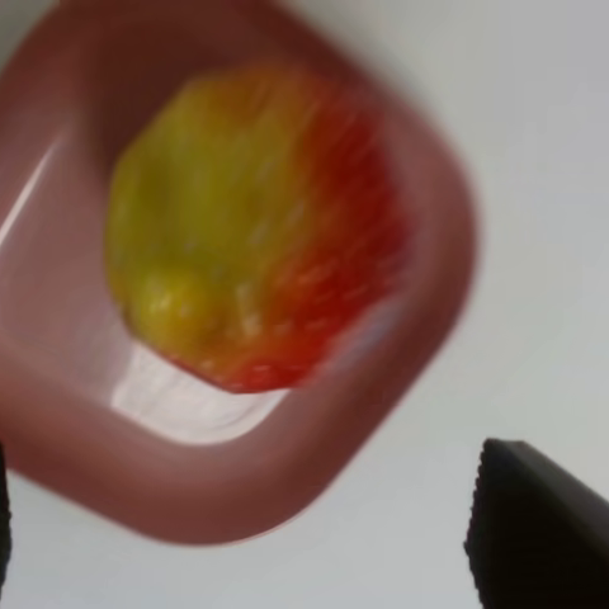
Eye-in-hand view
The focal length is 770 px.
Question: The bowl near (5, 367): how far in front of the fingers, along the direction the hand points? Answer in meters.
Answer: 0.088 meters

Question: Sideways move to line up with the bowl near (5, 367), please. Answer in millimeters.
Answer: 58 millimeters to the left

